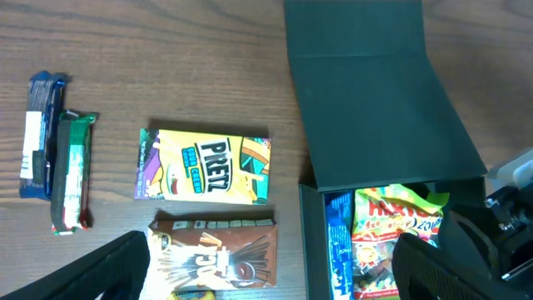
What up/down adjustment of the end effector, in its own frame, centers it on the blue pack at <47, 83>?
Up: 0.008 meters.

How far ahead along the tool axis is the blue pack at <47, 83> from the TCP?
0.227 meters.

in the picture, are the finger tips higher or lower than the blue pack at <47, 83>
Lower.

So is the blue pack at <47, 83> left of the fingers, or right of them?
Left.

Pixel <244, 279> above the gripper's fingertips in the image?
No.

